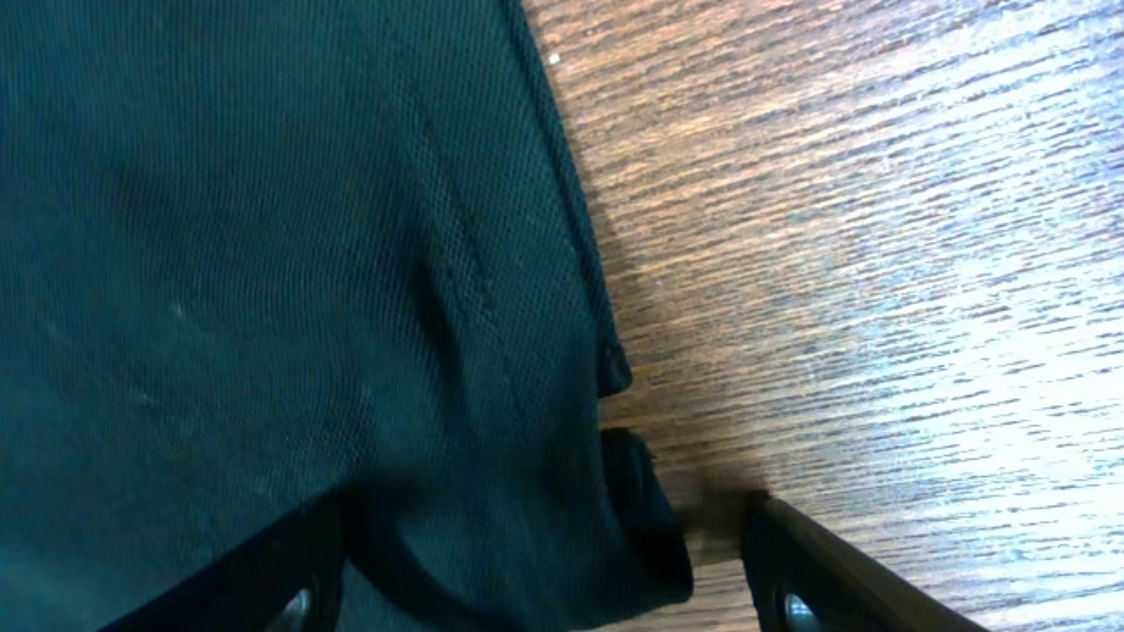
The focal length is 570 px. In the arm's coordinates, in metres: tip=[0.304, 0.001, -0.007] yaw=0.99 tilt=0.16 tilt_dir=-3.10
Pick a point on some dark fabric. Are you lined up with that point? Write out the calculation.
Dark fabric: pixel (306, 318)
Going straight down, the gripper lands at: (555, 522)
Offset right in the picture ≈ -0.041 m
Offset up in the picture ≈ 0.034 m
Picture right, in the arm's axes = (cos(yaw), sin(yaw)) = (cos(0.99), sin(0.99)) = (0.549, 0.836)
Picture up, in the arm's axes = (-sin(yaw), cos(yaw)) = (-0.836, 0.549)
Move = offset right × picture right + offset up × picture up = -0.041 × (0.549, 0.836) + 0.034 × (-0.836, 0.549) = (-0.051, -0.016) m
New position = tip + move = (0.304, 0.001) + (-0.051, -0.016) = (0.253, -0.015) m
Distance to move = √((-0.051)² + (-0.016)²) = 0.053 m
Lined up (within 0.02 m)? 0.053 ≥ 0.02, so no
